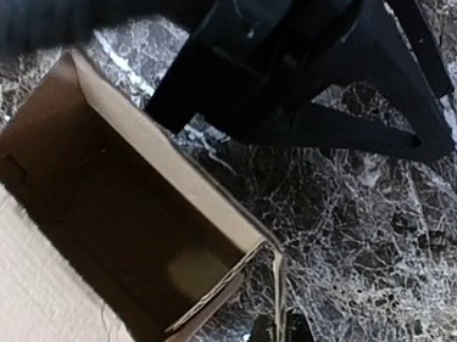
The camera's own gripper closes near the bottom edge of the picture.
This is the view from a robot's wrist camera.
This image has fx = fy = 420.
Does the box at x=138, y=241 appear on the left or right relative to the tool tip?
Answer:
left
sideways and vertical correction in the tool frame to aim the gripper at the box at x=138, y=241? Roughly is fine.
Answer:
8cm left, 7cm down
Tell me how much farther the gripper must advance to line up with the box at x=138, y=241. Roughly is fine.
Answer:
roughly 10cm
